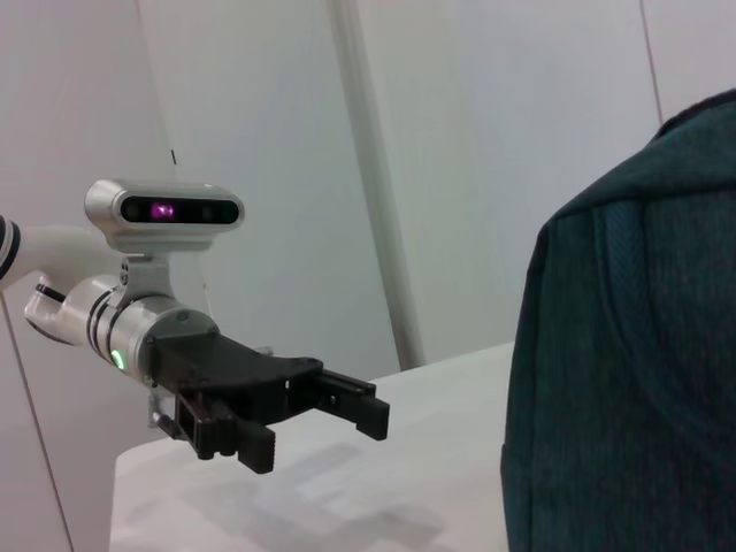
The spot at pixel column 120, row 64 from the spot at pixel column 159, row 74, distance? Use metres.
about 0.07 metres
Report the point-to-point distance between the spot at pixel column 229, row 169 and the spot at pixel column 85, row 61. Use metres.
about 0.32 metres
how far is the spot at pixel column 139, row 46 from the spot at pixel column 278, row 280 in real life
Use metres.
about 0.50 metres
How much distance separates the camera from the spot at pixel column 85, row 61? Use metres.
about 1.29 metres
